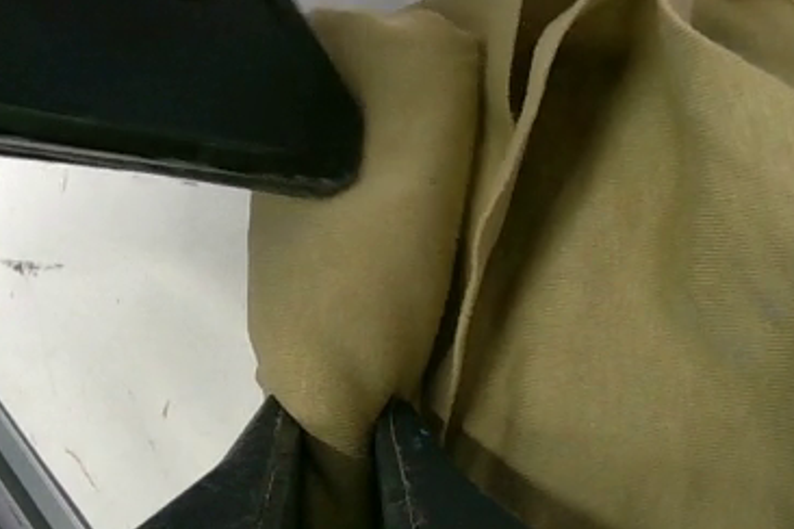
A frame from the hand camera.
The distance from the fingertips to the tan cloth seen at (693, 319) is 6.2 cm.
